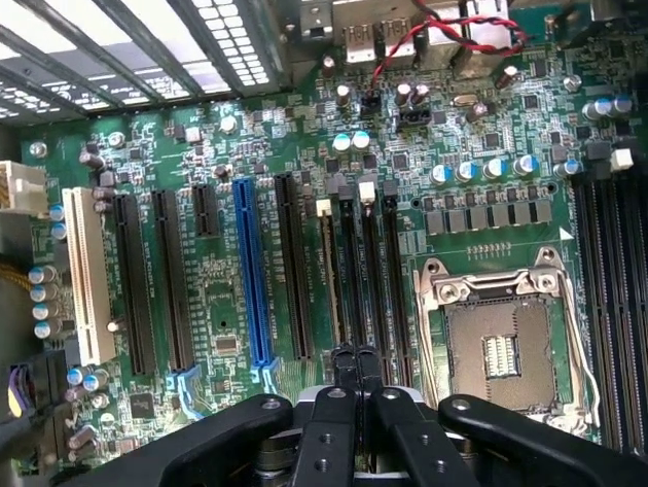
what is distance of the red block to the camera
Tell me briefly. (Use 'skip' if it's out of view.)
skip
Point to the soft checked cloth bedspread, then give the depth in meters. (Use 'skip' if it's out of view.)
skip
